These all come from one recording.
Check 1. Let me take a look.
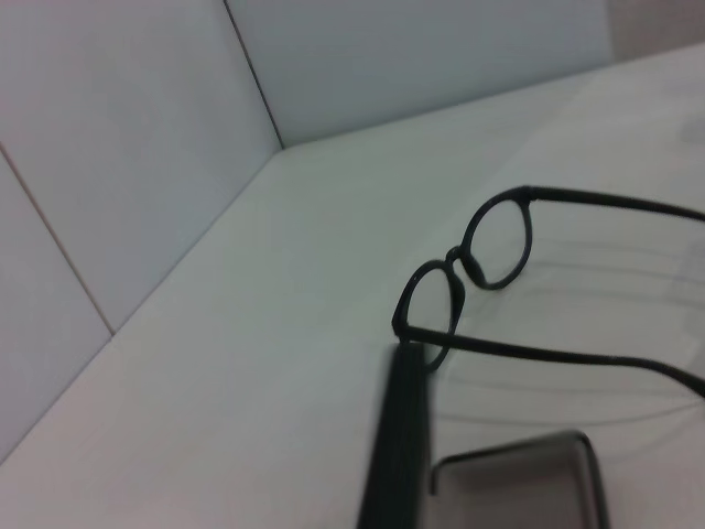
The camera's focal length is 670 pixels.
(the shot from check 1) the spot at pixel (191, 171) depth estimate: 659 millimeters
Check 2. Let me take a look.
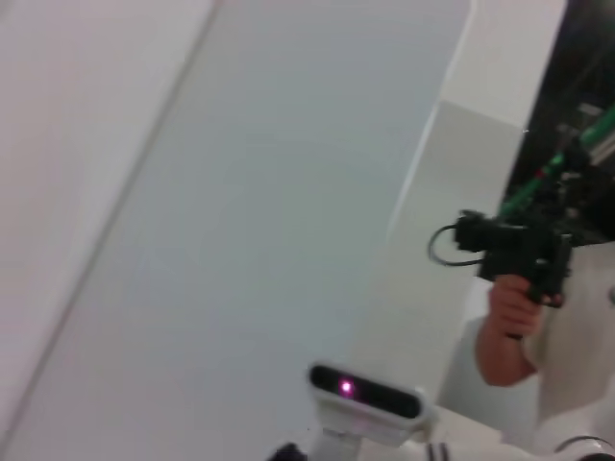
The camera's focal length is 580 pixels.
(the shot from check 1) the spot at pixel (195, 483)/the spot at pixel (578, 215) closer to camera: the spot at pixel (195, 483)
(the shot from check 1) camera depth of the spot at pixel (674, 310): 347 millimeters
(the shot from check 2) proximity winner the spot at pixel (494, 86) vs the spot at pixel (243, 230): the spot at pixel (243, 230)
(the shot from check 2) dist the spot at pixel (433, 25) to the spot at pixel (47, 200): 646 millimeters
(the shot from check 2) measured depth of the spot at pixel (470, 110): 1849 millimeters
